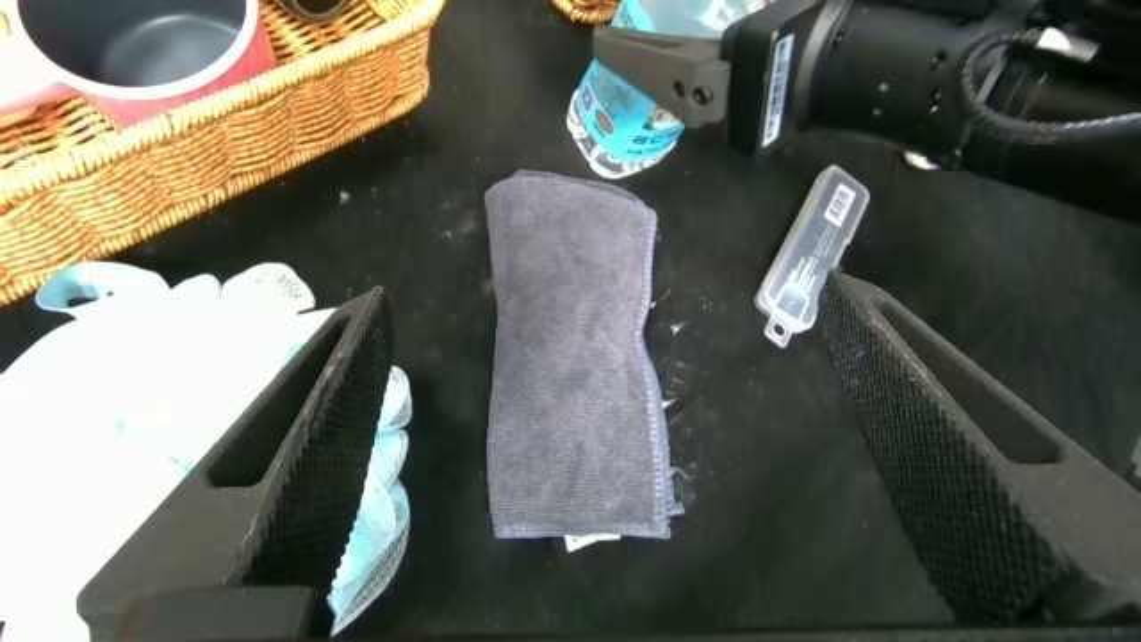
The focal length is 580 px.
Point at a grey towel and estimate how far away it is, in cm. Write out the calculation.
Location: (580, 482)
Opposite edges: (581, 180), (584, 533)
Span in pixels = √((584 − 581)² + (533 − 180)²) = 353 px
Physical span ≈ 17.2 cm
Distance = focal length × physical span ÷ span in pixels = 580 × 17.2 ÷ 353 = 28.3 cm
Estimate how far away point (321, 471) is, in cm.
8.3
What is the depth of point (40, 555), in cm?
15.6
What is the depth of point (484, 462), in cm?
27.5
